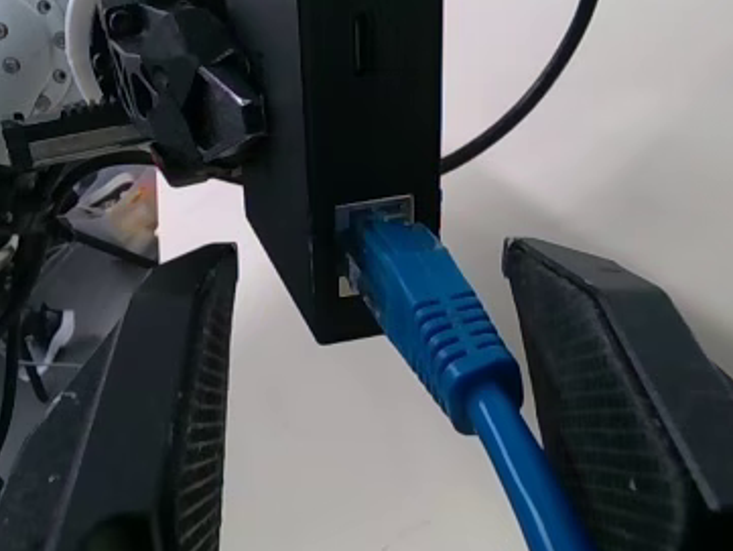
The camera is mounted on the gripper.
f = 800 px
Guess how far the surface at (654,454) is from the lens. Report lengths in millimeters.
66 mm.
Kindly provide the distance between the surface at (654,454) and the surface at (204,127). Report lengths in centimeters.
roughly 9.7 cm
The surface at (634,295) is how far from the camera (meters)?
Somewhere near 0.080 m.
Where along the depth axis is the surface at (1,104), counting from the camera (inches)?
10.0 in.
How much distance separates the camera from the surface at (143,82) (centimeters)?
It's 15.3 cm away.
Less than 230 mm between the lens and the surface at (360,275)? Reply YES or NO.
YES
